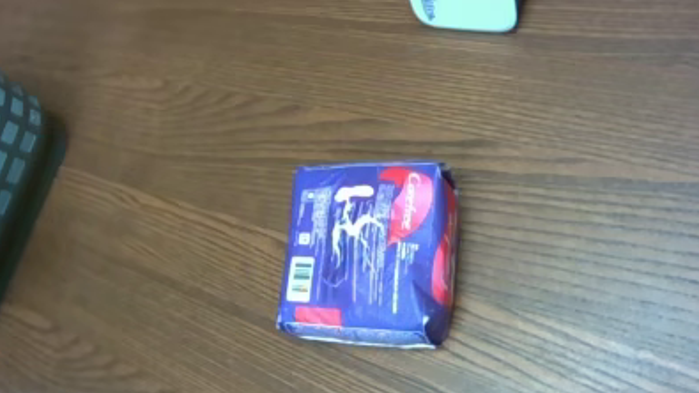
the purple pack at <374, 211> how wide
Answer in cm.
Approximately 12.4 centimeters.
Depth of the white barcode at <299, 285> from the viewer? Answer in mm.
423 millimeters, roughly.
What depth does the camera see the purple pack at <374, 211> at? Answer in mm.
Maybe 405 millimeters.
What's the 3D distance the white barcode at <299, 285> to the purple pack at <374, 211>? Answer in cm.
About 7.8 centimeters.
